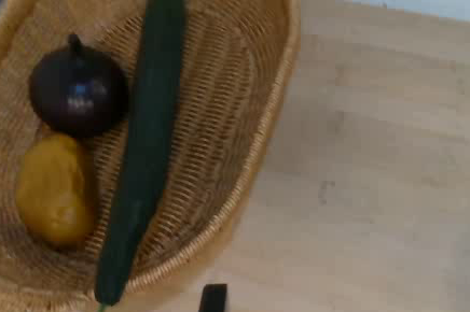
1. Does a rightward nudge carry the long dark green cucumber toward the centre or away from the centre of the image?
toward the centre
2. Should a person facing the camera turn left to look at the long dark green cucumber?
no
